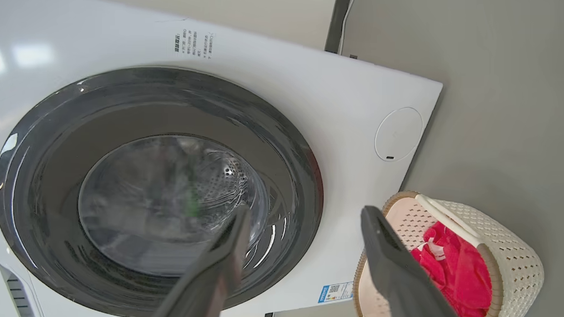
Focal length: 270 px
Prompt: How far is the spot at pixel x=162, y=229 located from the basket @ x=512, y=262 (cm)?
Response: approx. 52.7 centimetres

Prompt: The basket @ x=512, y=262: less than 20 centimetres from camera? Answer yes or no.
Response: no

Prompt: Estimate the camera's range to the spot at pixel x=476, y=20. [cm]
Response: approx. 41.4 centimetres

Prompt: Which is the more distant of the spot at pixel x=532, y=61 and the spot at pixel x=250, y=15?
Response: the spot at pixel x=250, y=15

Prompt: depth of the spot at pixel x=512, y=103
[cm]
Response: approx. 34.9 centimetres

